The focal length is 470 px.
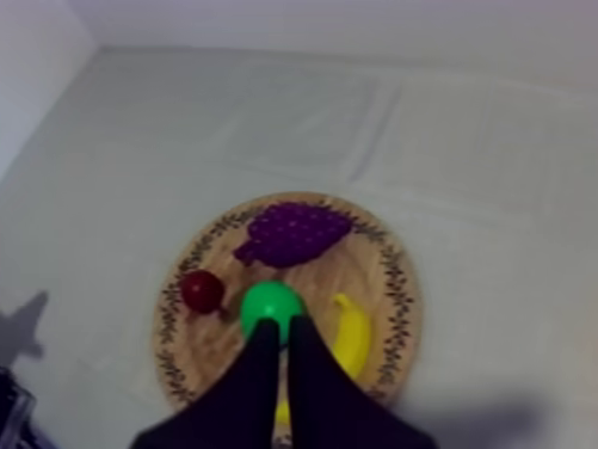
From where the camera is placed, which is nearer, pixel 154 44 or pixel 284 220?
pixel 284 220

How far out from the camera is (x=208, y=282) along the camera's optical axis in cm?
49.8

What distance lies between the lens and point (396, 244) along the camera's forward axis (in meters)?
0.484

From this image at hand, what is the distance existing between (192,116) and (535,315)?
0.562 metres

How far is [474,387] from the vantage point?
1.305 ft

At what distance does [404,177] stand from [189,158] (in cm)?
31.2

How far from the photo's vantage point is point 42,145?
2.692 feet

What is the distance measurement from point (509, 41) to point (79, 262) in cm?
67.4

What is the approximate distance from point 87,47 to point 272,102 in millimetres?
571

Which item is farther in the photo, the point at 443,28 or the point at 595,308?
the point at 443,28

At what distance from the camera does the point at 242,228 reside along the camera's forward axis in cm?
55.3

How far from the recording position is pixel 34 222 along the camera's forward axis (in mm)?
709

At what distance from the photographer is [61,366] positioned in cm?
54.6

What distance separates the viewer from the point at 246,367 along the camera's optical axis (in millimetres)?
88

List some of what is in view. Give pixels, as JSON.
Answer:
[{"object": "pear", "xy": [269, 307]}]

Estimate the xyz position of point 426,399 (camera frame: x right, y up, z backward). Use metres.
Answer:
(0.121, -0.165, -0.406)

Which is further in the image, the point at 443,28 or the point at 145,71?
the point at 145,71

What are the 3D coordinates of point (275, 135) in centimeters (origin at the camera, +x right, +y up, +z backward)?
(-3.3, 12.2, -63.0)
